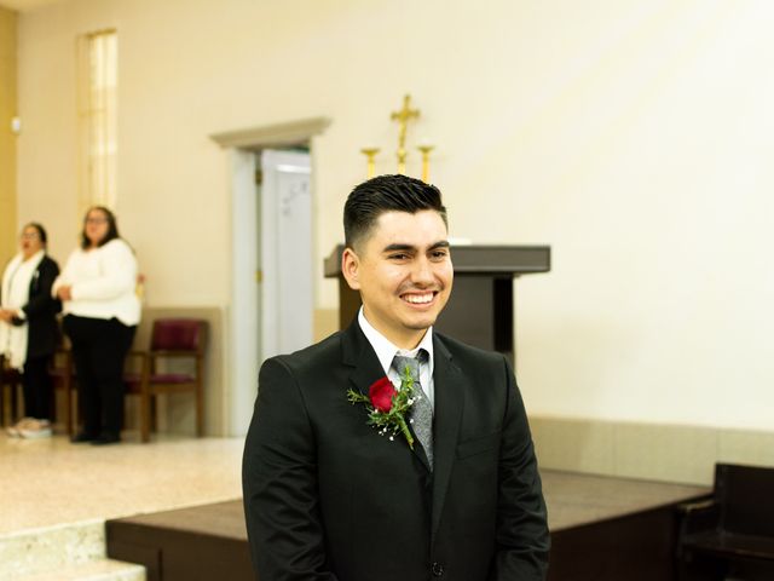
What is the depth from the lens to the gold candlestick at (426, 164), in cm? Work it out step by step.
Edge pixels: (430, 144), (424, 182)
Real size parallel to the image plane ≈ 21.6 cm
Size in the image = √((430 - 424)² + (182 - 144)²) = 38 px
Focal length ≈ 1190 px
Depth = focal length × real size / size in the image = 1190 × 21.6 / 38 = 676.4 cm
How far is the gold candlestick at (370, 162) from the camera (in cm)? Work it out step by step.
Edge pixels: (370, 146), (370, 178)
Real size parallel to the image plane ≈ 18.4 cm
Size in the image = 178 - 146 = 32 px
Depth = focal length × real size / size in the image = 1190 × 18.4 / 32 = 684.2 cm
